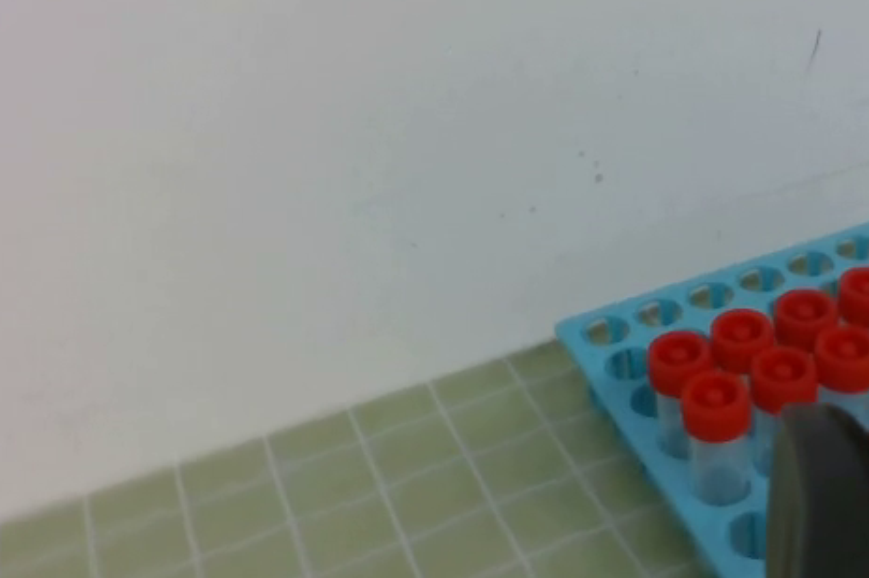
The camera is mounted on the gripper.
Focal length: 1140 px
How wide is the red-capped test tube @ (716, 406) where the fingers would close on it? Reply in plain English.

Somewhere near 0.028 m.

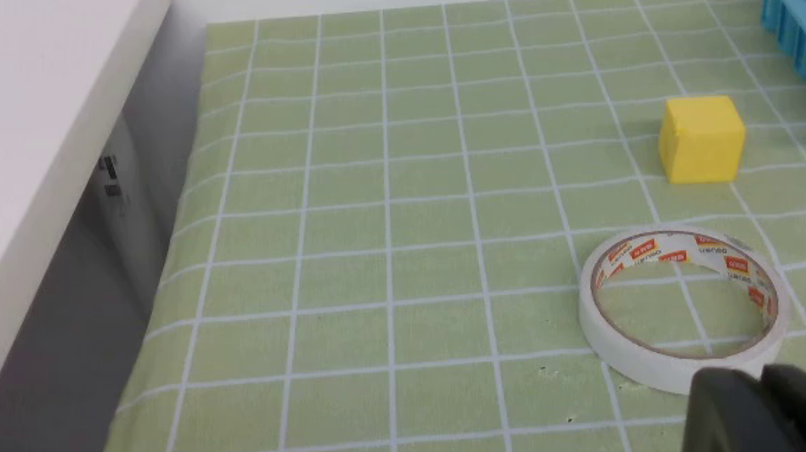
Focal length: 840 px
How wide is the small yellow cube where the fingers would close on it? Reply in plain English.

Somewhere near 0.048 m.

